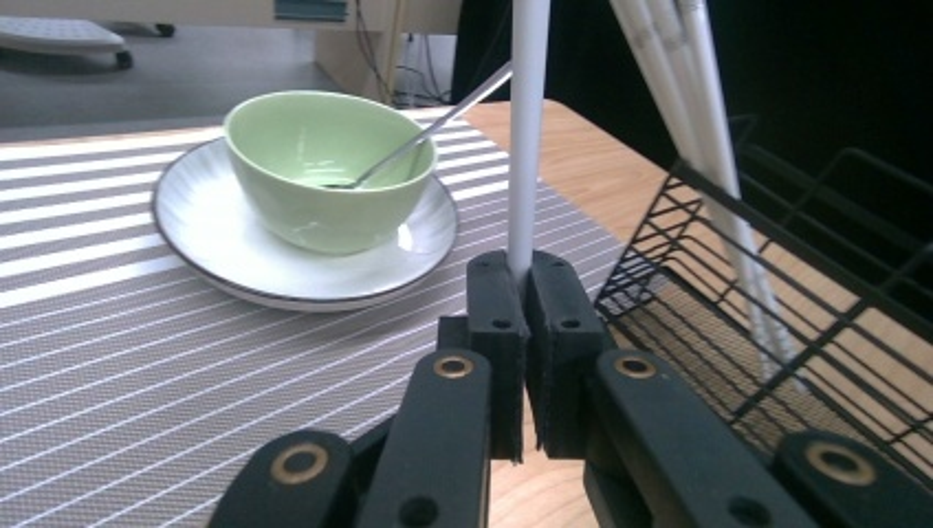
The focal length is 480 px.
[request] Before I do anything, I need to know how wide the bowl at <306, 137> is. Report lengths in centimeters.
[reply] roughly 11.1 cm
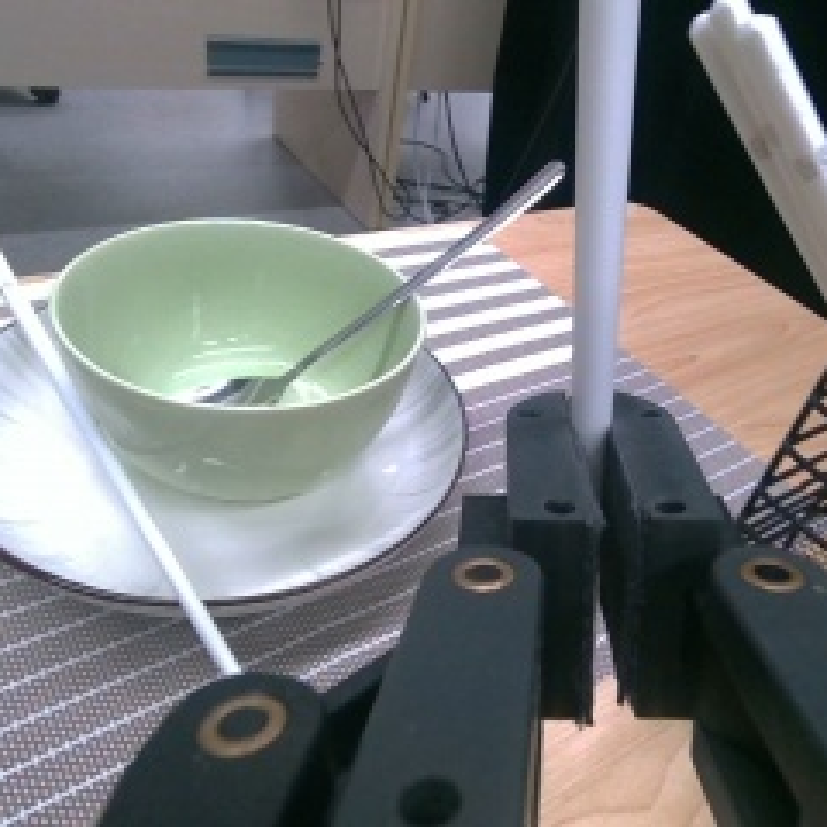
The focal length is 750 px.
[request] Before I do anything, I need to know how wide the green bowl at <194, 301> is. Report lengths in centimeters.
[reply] roughly 11.2 cm
